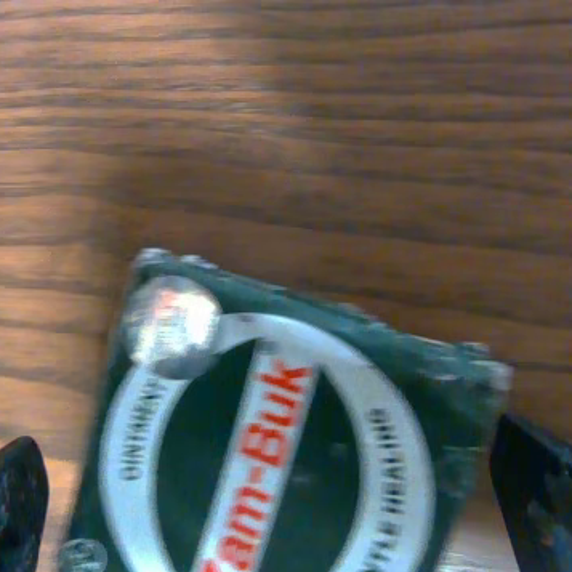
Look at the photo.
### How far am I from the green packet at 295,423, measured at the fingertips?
0.019 meters

